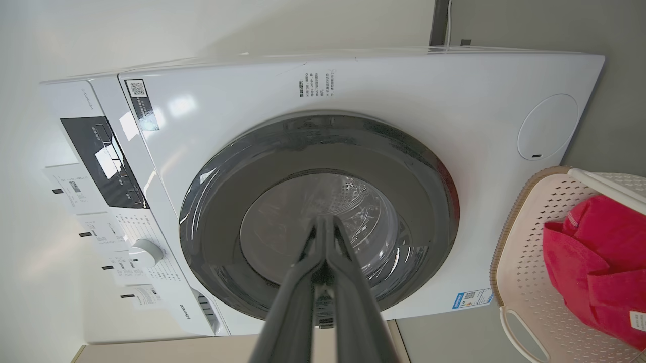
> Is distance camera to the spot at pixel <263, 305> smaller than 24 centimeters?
no
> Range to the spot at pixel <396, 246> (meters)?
It's 0.521 meters away.
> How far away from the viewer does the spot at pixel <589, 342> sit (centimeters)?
Estimated at 39.6 centimeters.
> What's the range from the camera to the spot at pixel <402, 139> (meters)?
The camera is 0.372 meters from the spot at pixel <402, 139>.
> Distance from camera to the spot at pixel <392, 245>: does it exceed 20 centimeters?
yes
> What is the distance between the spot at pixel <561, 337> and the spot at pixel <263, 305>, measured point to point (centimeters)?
About 58.4 centimeters apart.
